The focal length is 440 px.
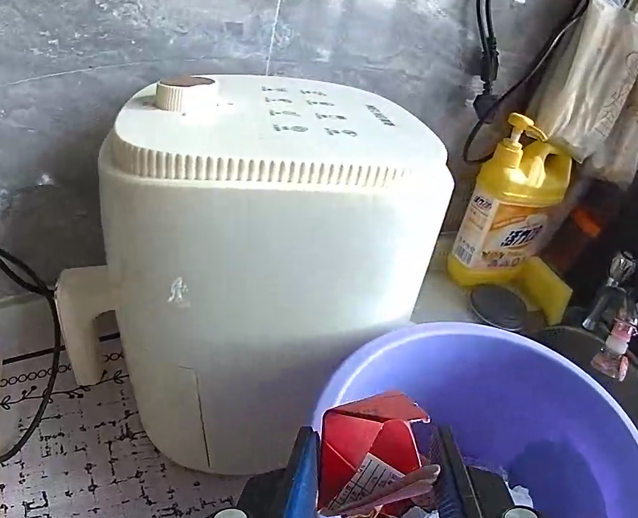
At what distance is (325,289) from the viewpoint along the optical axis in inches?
8.63

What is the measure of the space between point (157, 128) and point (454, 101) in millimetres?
379

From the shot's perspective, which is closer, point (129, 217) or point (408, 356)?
point (129, 217)

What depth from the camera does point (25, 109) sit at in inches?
11.61

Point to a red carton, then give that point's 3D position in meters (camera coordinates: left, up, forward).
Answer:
(365,449), at (-0.012, -0.050, 0.107)

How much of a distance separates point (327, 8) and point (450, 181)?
236mm

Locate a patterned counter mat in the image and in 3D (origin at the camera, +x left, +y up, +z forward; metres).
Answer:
(73, 470), at (0.210, -0.162, 0.290)

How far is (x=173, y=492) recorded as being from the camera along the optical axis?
29.5cm

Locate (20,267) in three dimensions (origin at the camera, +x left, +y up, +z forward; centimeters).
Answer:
(29.5, 0.5, 36.0)

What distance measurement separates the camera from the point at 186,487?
30.1 centimetres

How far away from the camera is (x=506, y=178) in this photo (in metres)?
0.478

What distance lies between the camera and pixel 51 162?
13.07 inches

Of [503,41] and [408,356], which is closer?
[408,356]

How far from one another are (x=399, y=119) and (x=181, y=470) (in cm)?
31.0

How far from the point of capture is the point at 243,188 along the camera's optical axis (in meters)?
0.179

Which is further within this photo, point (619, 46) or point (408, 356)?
point (619, 46)

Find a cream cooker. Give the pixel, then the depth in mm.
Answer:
[258,271], 204 mm

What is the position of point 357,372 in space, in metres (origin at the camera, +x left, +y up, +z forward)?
(-0.018, -0.055, 0.209)

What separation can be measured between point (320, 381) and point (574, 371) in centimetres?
15.8

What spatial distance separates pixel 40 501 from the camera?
0.851 feet
